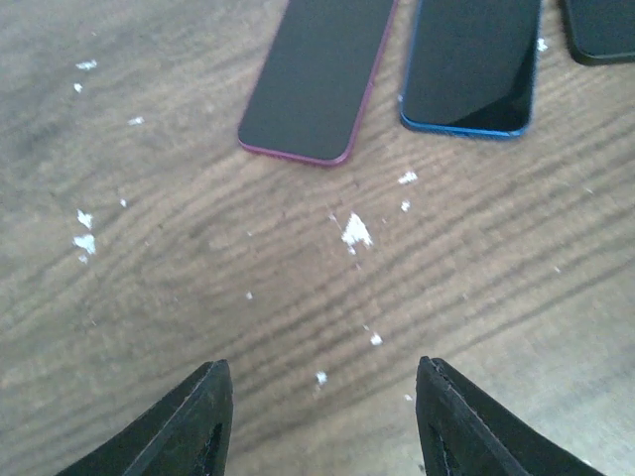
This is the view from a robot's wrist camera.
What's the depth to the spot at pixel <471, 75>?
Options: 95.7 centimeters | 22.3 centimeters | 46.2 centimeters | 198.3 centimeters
22.3 centimeters
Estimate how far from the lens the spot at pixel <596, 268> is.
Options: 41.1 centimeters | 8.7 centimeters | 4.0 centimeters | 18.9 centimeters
18.9 centimeters
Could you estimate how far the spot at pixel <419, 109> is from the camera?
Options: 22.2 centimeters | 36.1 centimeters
22.2 centimeters
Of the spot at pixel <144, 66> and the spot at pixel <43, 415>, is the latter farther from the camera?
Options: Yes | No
No
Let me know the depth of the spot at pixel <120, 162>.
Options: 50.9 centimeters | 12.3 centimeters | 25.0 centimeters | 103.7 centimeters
25.0 centimeters
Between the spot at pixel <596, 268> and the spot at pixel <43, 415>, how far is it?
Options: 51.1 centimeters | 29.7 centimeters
29.7 centimeters
